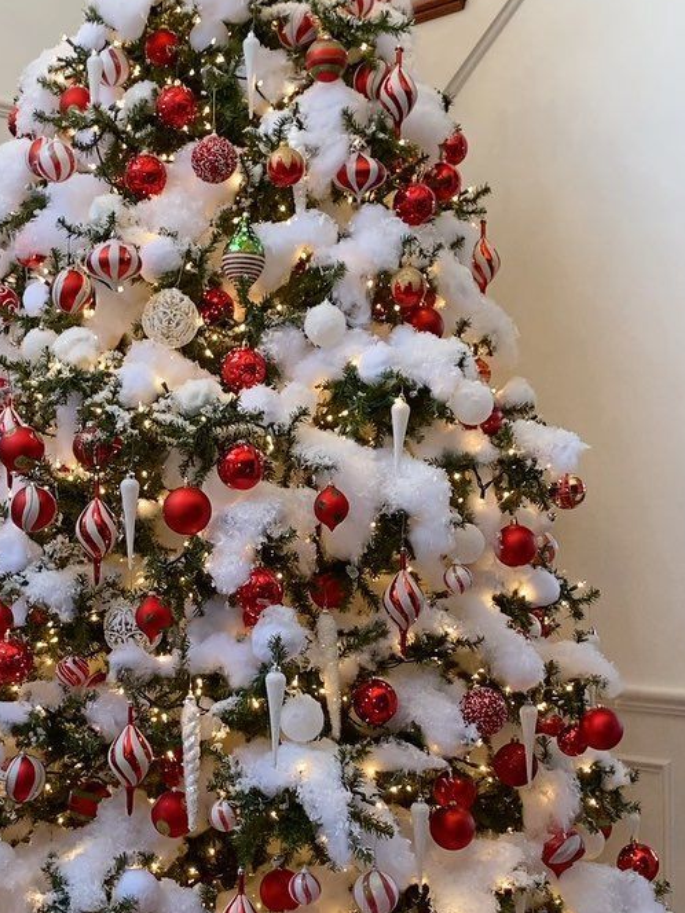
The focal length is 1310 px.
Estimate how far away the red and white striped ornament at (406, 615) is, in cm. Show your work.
Edges: (404, 566), (404, 653)
Physical size ~ 13.6 cm
Size in the image = 653 - 566 = 87 px
Distance = focal length * physical size / size in the image = 1310 * 13.6 / 87 = 204.8 cm
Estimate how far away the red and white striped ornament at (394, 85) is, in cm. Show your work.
Edges: (400, 49), (396, 131)
Physical size ~ 14.0 cm
Size in the image = sqrt((400 - 396)**2 + (131 - 49)**2) = 82 px
Distance = focal length * physical size / size in the image = 1310 * 14.0 / 82 = 223.7 cm
